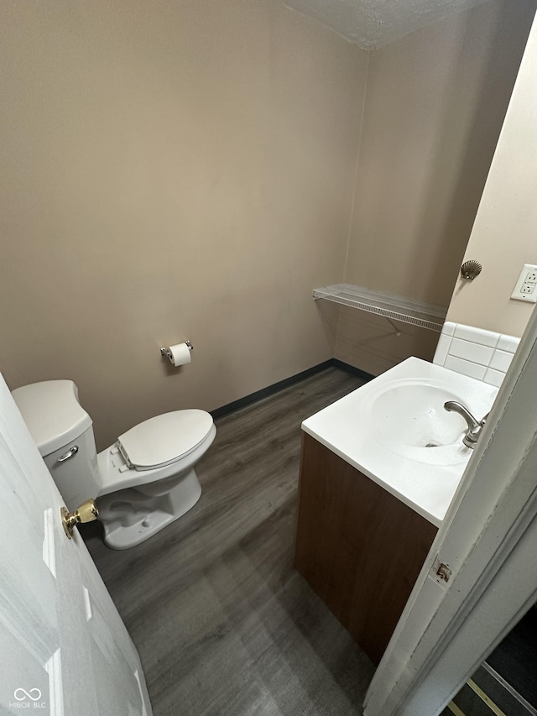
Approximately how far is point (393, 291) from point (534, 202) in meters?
1.19

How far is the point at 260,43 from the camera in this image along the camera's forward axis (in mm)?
1414

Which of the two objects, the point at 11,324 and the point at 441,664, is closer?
the point at 441,664

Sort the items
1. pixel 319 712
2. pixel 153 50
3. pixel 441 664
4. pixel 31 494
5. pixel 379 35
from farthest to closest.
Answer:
pixel 379 35
pixel 153 50
pixel 319 712
pixel 441 664
pixel 31 494

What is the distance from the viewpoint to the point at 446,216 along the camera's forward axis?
1794 millimetres

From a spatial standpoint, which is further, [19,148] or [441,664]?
[19,148]

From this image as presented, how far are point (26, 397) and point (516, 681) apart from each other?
1.97 metres

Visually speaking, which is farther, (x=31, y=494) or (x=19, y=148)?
(x=19, y=148)

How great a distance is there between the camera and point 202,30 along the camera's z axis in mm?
1251

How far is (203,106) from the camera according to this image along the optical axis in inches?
54.0

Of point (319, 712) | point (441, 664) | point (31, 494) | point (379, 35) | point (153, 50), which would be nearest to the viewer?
point (31, 494)

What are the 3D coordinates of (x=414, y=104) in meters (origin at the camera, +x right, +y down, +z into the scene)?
(0.88, -1.52, 1.73)

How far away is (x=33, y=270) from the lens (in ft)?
3.87

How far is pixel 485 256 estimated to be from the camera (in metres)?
1.15

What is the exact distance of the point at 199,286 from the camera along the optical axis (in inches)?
66.5

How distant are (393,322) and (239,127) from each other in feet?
5.34

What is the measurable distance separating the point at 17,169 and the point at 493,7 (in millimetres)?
2232

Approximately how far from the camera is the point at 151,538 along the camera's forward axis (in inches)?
54.9

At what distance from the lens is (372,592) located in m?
0.90

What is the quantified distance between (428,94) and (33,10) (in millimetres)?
1877

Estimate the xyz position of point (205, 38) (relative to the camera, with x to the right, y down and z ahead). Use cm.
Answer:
(-28, -140, 127)

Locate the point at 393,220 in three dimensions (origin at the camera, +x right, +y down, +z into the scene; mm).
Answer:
(878, -969, 2039)

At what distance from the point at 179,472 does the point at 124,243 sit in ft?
3.60
